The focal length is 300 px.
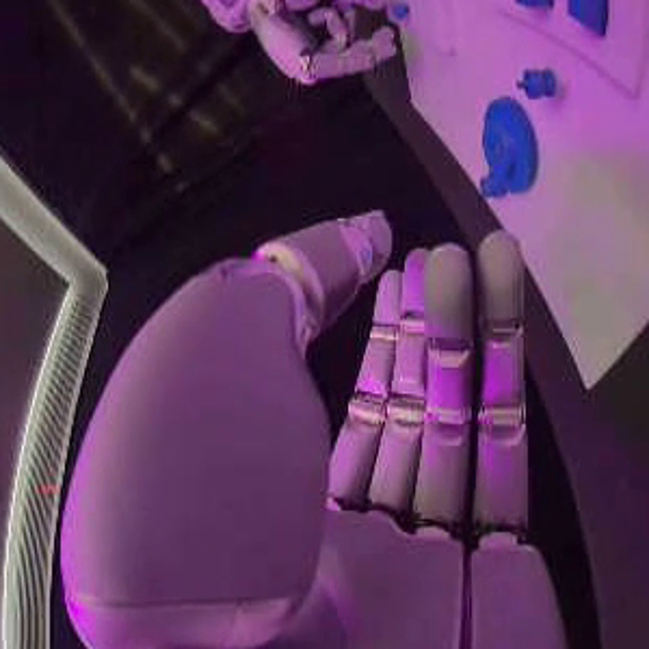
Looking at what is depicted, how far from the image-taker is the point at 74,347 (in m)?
1.246

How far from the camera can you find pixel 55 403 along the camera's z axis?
1.036m

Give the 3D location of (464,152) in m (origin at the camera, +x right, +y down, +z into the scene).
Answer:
(0.159, -0.156, 0.291)

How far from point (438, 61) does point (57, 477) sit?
66.32 inches

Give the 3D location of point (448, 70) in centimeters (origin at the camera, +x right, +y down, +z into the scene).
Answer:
(12.9, -20.7, 24.4)

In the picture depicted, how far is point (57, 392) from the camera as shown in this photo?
1068 millimetres

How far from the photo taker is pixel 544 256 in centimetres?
20.3

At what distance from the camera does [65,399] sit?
3.611 feet

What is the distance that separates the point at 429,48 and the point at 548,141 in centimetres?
18.4

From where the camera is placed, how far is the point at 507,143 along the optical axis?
0.182 metres

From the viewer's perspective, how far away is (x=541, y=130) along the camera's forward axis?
15.3cm

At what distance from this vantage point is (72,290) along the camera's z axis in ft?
4.394

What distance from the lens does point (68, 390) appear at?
1.129m

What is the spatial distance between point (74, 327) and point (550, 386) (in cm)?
194.4

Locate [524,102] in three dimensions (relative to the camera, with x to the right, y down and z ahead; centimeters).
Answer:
(14.3, -12.6, 15.9)

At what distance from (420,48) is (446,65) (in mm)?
63
